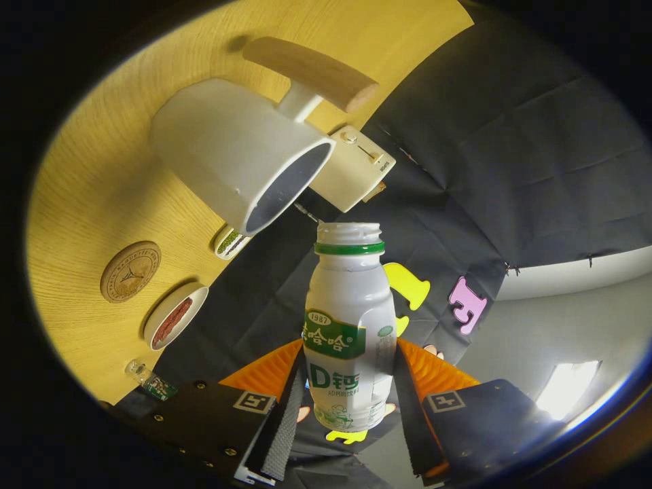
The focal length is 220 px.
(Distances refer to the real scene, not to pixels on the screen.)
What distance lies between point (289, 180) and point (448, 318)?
1.378 metres

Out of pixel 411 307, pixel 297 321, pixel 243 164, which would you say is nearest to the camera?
pixel 243 164

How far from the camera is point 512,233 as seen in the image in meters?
1.156

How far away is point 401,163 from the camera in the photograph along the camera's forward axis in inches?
45.56

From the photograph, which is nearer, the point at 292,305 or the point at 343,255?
the point at 343,255

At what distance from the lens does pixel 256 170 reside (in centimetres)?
10.6

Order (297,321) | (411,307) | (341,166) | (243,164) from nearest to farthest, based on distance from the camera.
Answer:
(243,164) < (341,166) < (297,321) < (411,307)

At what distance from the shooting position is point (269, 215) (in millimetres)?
183

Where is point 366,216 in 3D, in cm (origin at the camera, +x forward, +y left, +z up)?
(111.8, -20.4, 16.3)

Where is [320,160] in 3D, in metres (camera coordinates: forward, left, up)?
(0.180, 0.006, 0.083)

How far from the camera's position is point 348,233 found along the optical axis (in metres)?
0.108

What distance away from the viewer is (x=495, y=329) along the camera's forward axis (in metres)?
1.865

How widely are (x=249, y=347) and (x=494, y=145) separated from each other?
5.126 feet

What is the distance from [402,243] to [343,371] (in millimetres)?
1137

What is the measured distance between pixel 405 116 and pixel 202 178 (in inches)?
46.31

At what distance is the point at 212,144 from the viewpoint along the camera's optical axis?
10.6 cm

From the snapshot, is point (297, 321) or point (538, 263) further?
point (538, 263)

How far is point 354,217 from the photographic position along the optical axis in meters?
1.091

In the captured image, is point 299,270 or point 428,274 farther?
point 428,274

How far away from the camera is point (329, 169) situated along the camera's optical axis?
66.9 centimetres

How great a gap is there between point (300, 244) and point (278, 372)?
0.881m

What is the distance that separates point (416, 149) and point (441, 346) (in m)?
1.357

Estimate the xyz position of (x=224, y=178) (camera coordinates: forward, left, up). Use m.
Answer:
(0.109, 0.057, 0.042)
